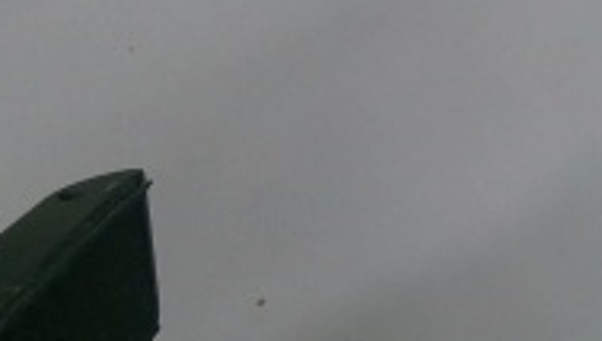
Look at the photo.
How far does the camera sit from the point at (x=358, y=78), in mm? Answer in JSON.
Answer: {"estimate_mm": 167}
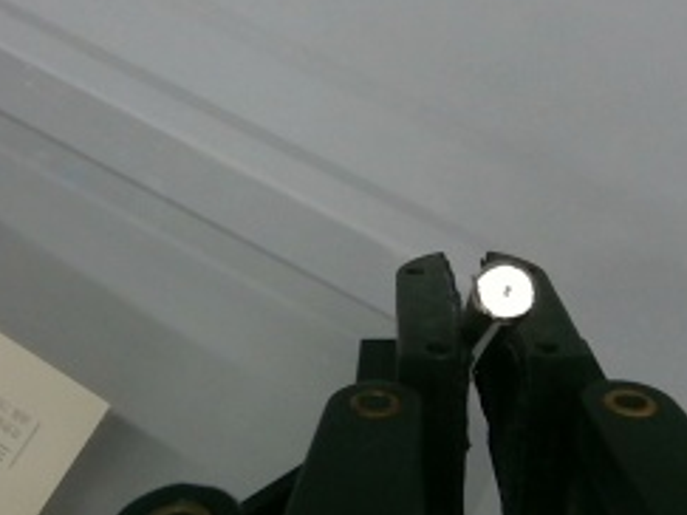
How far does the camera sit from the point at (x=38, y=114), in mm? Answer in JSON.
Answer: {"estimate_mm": 181}
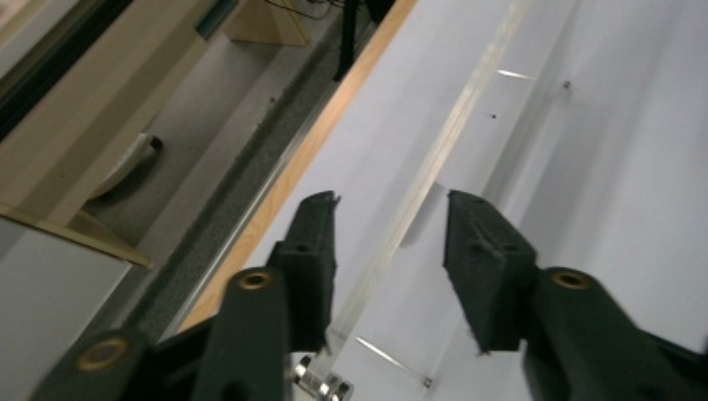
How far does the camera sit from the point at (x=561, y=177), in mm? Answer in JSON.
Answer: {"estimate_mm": 322}
